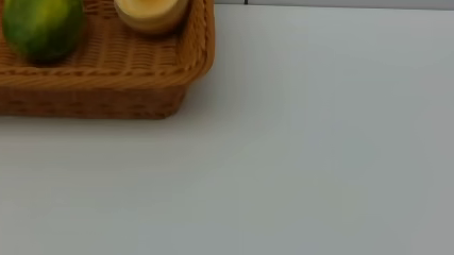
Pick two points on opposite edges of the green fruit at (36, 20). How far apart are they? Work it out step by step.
Actual size ≈ 6.9 cm
Edge pixels: (2, 20), (84, 20)
Size in the image = 84 − 2 = 82 px
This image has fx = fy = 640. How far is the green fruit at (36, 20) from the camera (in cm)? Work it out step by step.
Depth = focal length × actual size / size in the image = 640 × 6.9 / 82 = 53.9 cm
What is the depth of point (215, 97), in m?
0.557
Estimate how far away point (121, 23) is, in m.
0.620
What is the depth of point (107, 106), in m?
0.512
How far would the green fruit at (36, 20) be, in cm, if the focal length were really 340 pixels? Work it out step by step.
Depth = focal length × actual size / size in the image = 340 × 6.9 / 82 = 28.6 cm
